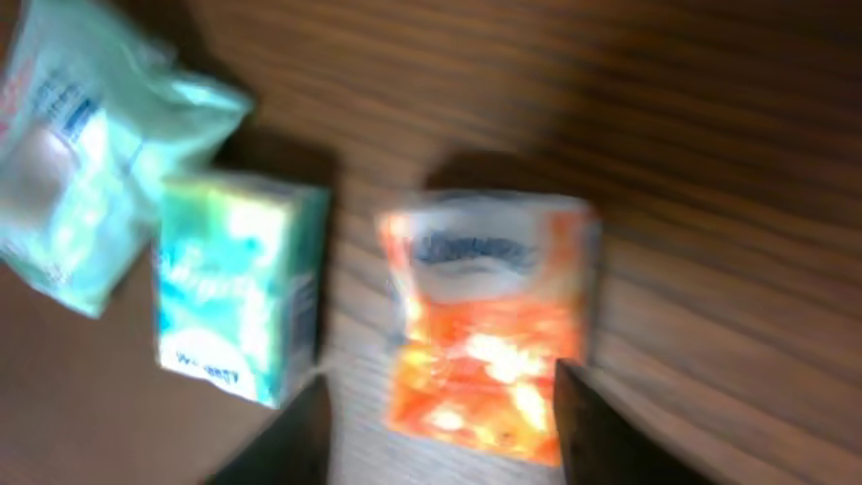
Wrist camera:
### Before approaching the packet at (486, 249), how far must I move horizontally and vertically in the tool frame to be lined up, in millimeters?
15 right and 23 up

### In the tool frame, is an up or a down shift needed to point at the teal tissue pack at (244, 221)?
up

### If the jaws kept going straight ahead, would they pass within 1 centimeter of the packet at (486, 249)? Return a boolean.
False

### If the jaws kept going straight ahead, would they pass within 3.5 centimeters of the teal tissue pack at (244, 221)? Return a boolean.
False

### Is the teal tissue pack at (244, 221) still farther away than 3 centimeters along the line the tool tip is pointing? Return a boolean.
True

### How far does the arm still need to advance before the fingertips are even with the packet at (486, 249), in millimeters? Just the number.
27

